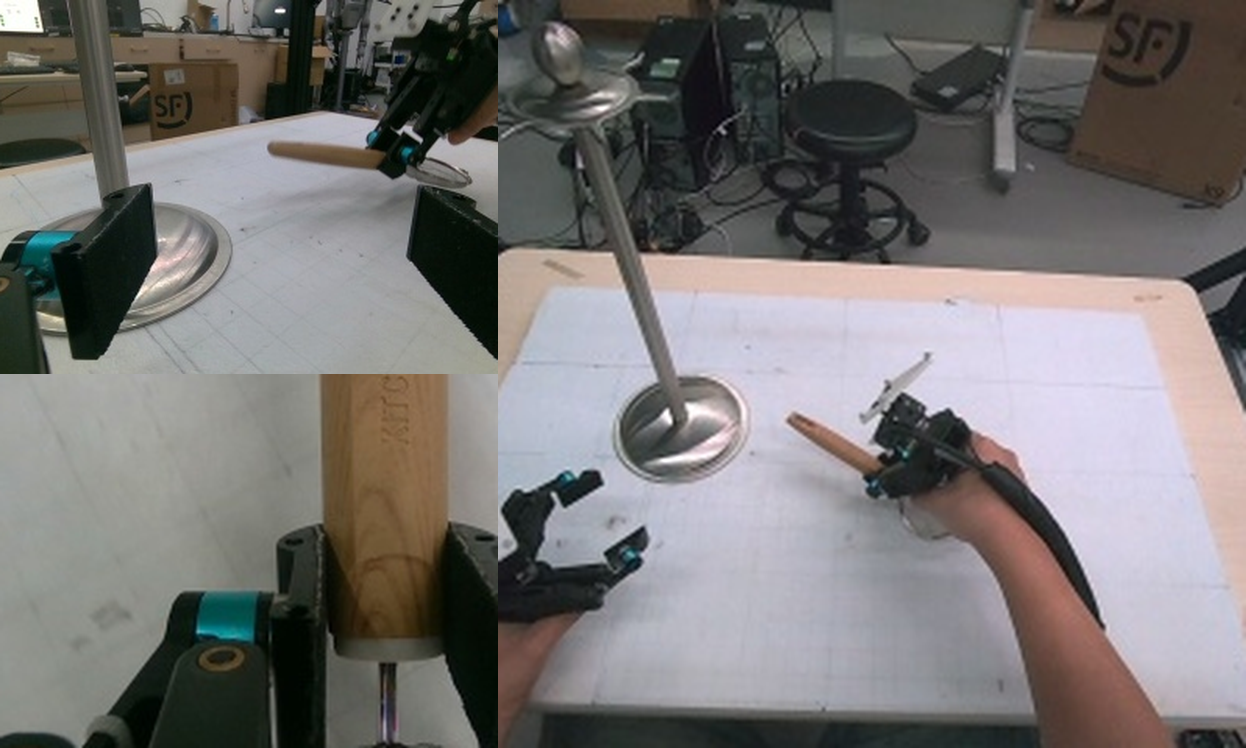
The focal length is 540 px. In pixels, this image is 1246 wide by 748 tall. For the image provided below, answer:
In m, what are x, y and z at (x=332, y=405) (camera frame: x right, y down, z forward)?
(0.016, -0.029, 0.099)

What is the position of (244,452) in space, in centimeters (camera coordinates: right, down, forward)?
(-0.1, -2.8, 14.1)

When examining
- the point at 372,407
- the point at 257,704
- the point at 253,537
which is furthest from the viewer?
the point at 253,537

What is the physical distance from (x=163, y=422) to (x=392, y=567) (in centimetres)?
8.0

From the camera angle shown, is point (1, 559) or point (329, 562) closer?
point (329, 562)

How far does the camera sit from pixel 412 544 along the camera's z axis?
9.3 cm

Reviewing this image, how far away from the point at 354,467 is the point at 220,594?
0.03 meters

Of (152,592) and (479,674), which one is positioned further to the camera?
(152,592)

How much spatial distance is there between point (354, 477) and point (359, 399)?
0.046 feet

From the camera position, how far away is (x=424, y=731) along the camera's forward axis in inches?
4.81

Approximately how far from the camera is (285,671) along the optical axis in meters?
0.07

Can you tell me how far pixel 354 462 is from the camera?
95 millimetres

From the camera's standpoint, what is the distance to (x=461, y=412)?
0.13m

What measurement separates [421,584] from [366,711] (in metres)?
0.04

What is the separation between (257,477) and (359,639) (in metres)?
0.06

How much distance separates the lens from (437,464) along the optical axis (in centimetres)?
9.5

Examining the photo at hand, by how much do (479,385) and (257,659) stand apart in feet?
0.35

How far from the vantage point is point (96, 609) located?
0.458 feet

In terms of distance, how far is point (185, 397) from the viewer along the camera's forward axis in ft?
0.48

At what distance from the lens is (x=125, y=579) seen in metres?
0.14

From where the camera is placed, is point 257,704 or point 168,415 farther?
point 168,415

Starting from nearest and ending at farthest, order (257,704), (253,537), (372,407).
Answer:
1. (257,704)
2. (372,407)
3. (253,537)

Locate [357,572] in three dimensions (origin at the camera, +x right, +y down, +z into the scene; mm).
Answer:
(19, 2, 95)
